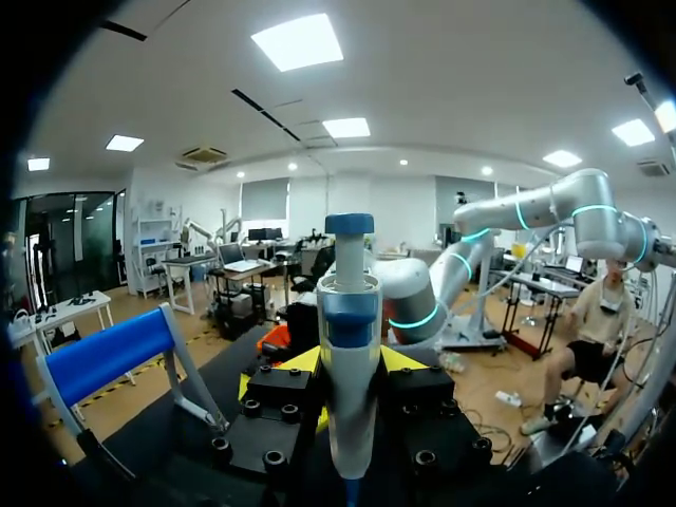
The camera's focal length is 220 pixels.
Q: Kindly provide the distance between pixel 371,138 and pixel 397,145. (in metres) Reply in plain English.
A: About 0.48 m apart.
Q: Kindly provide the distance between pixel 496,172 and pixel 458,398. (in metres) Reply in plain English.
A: About 4.52 m apart.
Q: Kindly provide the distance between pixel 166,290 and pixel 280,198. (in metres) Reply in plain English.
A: About 3.71 m apart.
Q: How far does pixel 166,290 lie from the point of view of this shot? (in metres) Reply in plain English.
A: Around 3.31 m.
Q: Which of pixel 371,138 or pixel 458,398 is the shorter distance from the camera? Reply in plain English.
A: The closer one is pixel 458,398.
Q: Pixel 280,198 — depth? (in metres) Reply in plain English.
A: It's roughly 5.63 m from the lens.
